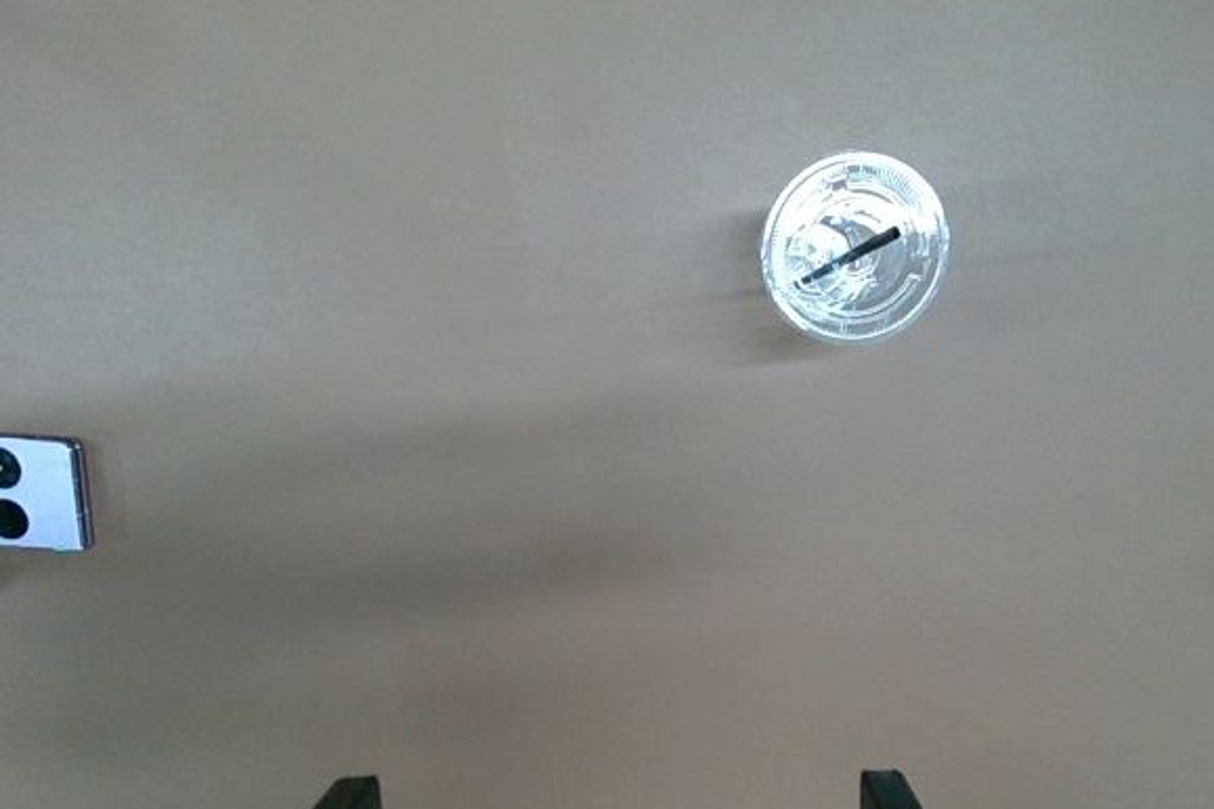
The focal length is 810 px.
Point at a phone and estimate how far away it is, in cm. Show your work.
Pixel: (42, 495)
Edges: (46, 436), (46, 550)
Size in the image = 550 - 436 = 114 px
Real size ≈ 8.9 cm
Depth = focal length × real size / size in the image = 810 × 8.9 / 114 = 63.2 cm
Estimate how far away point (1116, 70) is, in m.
0.52
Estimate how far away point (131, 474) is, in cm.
61.3
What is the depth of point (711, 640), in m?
0.63
